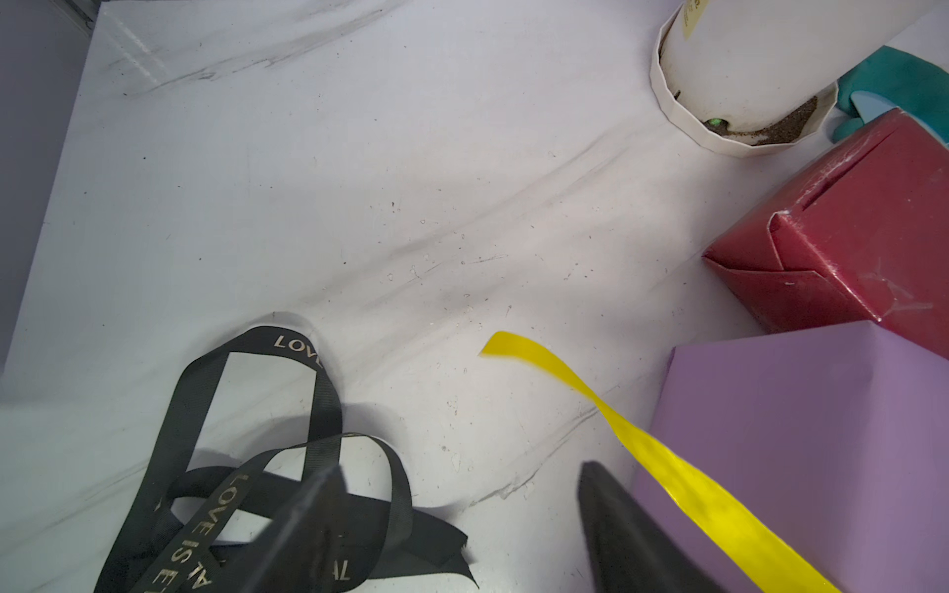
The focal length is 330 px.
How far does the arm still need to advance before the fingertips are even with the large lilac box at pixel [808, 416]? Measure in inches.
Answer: 1.6 inches forward.
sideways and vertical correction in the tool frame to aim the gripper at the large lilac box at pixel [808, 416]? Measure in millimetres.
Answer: It's 146 millimetres right and 20 millimetres down.
